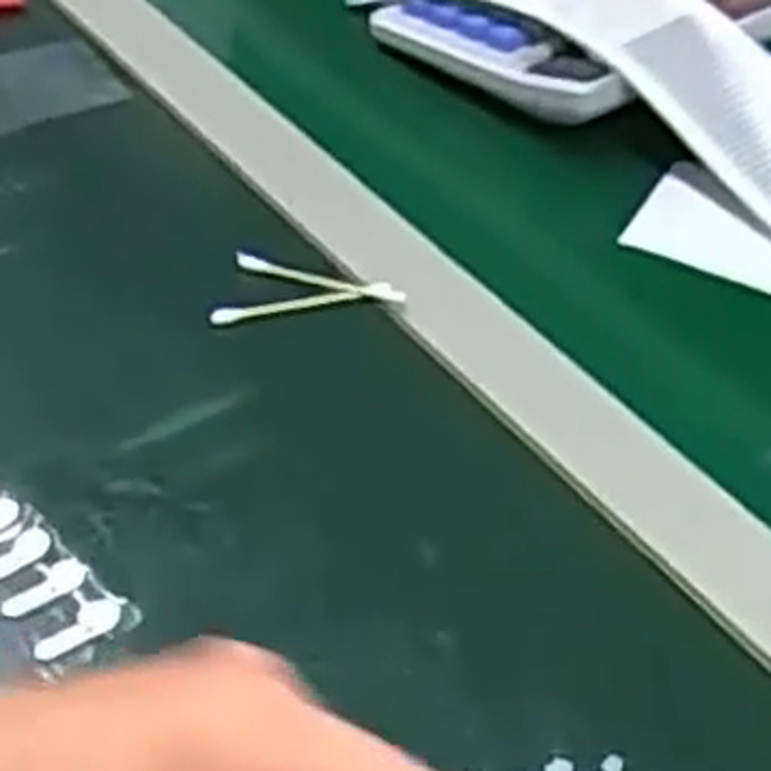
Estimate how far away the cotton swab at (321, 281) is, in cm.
57.8
